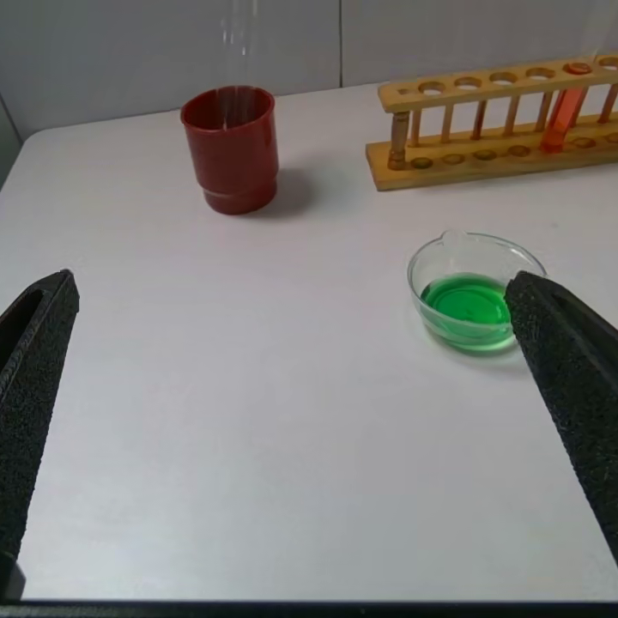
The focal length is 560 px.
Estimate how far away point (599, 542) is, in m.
0.284
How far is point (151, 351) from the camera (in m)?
0.412
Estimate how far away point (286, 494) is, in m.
0.324
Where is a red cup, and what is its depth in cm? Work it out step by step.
Pixel: (231, 146)
Edge pixels: (226, 85), (235, 215)
Apparent size = √((235 - 226)² + (215 - 85)²) = 130 px
Actual size ≈ 11.7 cm
Depth = focal length · actual size / apparent size = 560 · 11.7 / 130 = 50.4 cm
